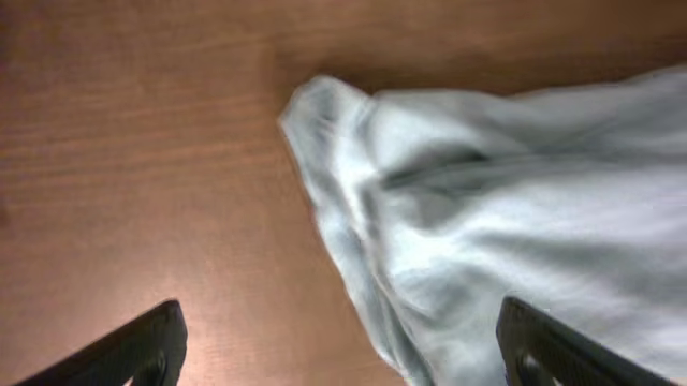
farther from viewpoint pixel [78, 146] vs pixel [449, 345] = pixel [449, 345]
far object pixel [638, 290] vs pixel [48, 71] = pixel [638, 290]
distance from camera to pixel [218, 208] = 19 cm
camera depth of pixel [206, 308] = 21 cm
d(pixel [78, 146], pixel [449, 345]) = 23 cm
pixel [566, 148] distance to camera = 18 cm
